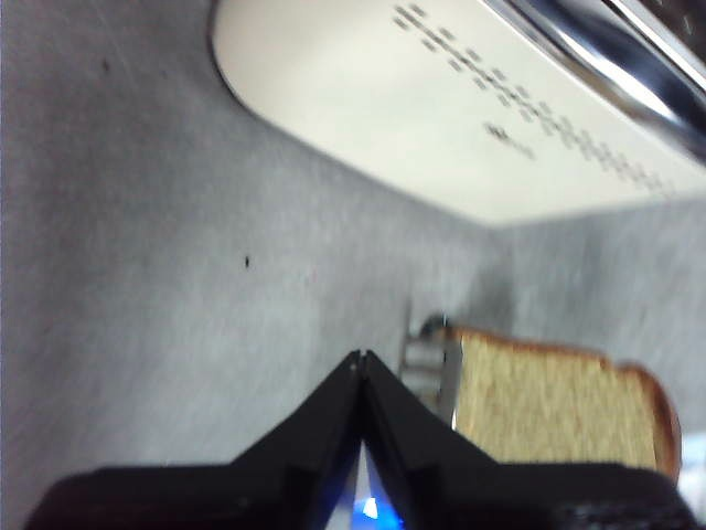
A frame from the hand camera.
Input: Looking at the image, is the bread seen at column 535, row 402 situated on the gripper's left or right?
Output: Easy: right.
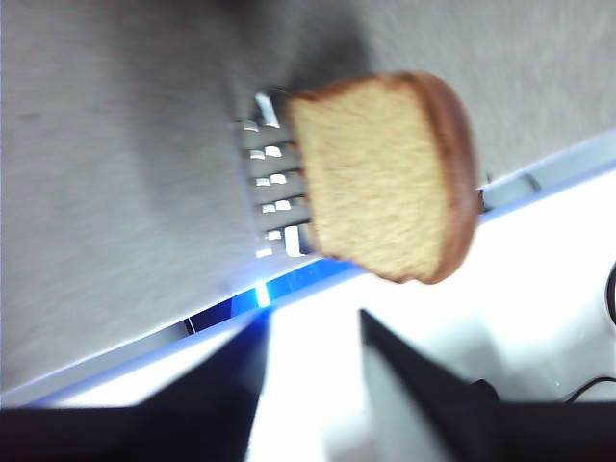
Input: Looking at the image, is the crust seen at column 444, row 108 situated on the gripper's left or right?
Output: Easy: right.
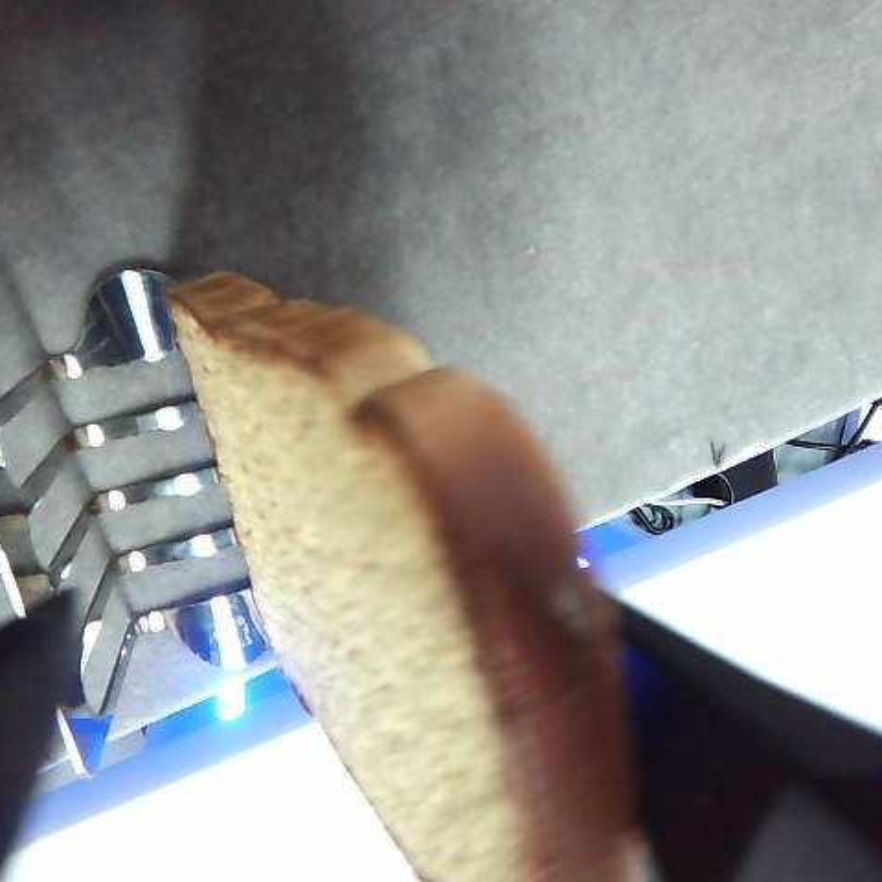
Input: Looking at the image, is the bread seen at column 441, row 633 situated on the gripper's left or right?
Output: Easy: right.
